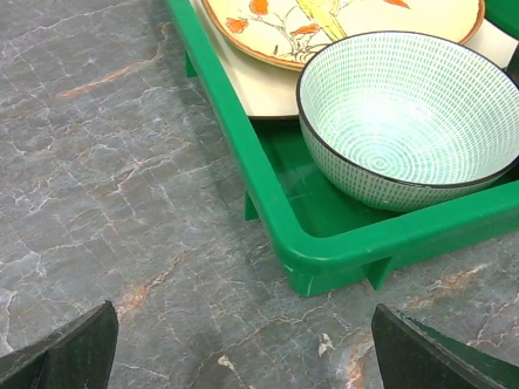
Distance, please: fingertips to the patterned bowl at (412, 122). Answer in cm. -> 17.3 centimetres
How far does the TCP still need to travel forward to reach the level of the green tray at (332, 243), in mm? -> 35 millimetres
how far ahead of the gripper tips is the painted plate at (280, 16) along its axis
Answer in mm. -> 255 millimetres
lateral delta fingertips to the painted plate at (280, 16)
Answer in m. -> right by 0.025 metres
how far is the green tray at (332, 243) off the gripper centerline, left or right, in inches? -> right by 1.3 inches
